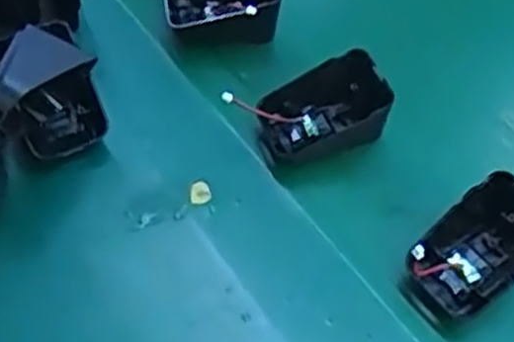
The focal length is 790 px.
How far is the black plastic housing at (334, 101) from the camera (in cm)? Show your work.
Endpoints: (261, 146), (388, 82)
Actual size ≈ 7.6 cm
Size in pixels = √((388 − 261)² + (146 − 82)²) = 142 px
Depth = focal length × actual size ÷ size in pixels = 790 × 7.6 ÷ 142 = 42.3 cm
